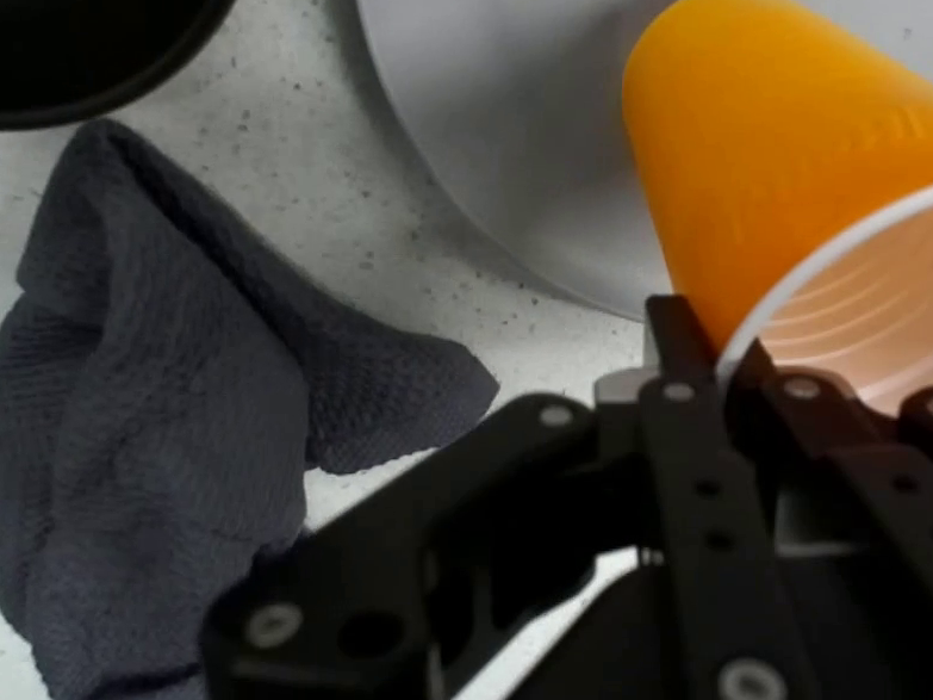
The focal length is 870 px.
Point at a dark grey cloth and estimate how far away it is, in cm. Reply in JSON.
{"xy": [190, 379], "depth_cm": 24.1}
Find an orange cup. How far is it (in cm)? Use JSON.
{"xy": [863, 203], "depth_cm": 12.9}
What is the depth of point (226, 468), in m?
0.26
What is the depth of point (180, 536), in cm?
25.3
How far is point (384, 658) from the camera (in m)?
0.08
